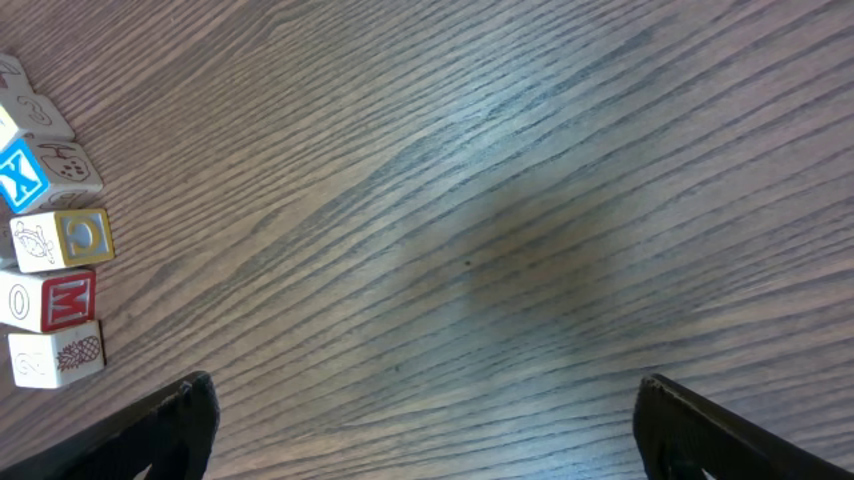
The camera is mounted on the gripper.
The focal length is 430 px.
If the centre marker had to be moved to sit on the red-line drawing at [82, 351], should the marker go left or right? left
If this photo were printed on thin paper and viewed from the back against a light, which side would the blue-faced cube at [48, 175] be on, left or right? right
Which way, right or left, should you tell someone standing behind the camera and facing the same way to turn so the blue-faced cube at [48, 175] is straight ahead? left
